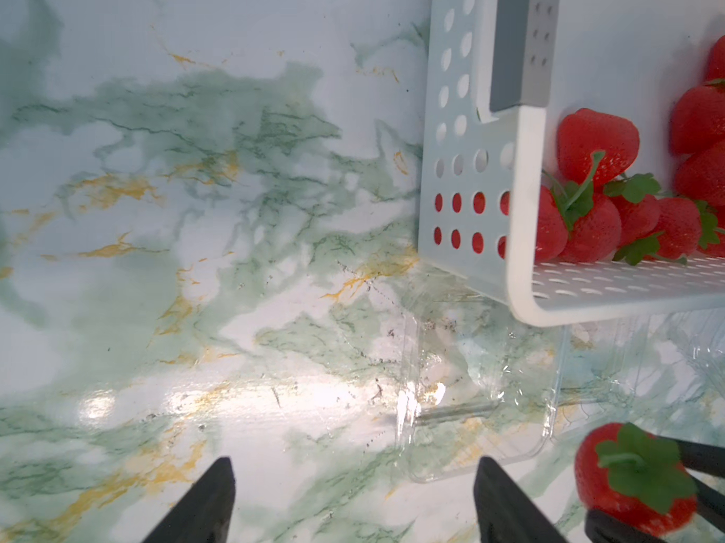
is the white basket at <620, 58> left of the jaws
No

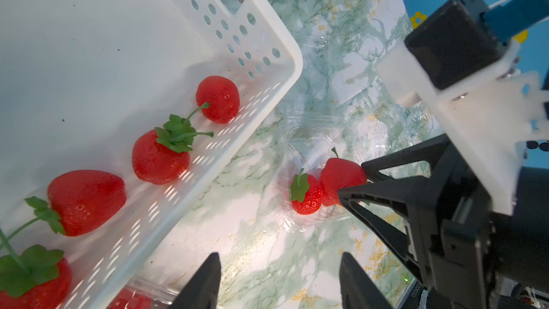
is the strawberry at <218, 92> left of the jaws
Yes

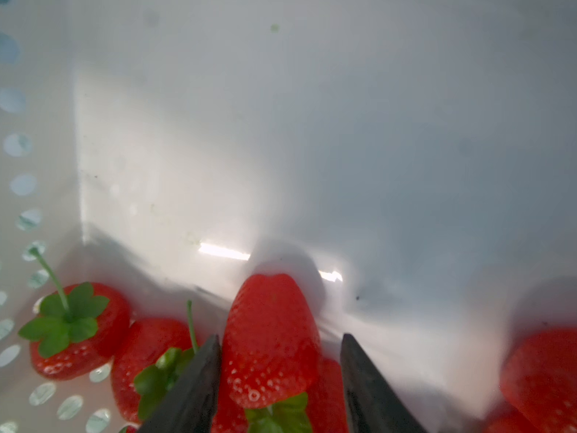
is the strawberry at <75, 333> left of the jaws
Yes

